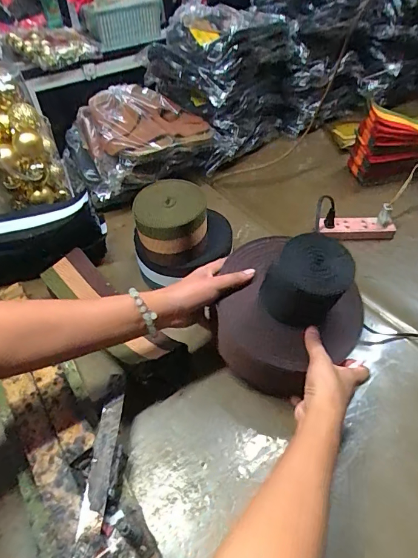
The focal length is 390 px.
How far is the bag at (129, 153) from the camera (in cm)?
85.9
